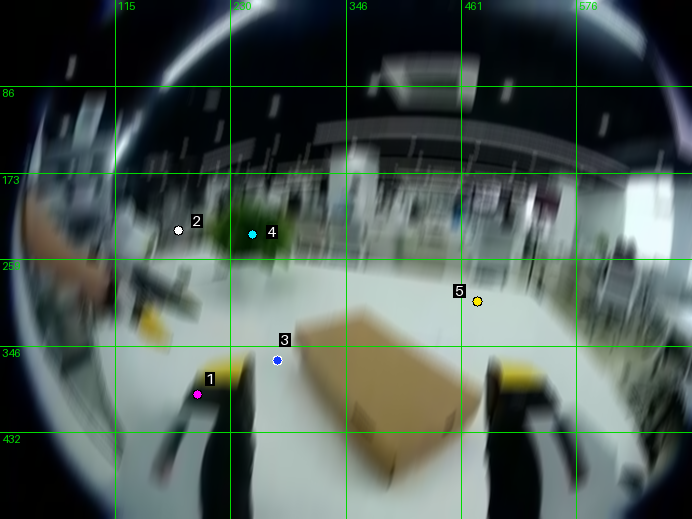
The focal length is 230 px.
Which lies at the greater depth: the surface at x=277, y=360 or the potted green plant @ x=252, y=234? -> the potted green plant @ x=252, y=234
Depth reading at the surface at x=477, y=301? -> 77.5 cm
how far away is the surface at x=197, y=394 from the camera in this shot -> 6.3 cm
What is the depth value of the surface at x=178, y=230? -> 467.0 cm
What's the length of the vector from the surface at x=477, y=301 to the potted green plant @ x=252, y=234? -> 83.3 cm
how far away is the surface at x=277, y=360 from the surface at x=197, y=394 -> 41.1 cm
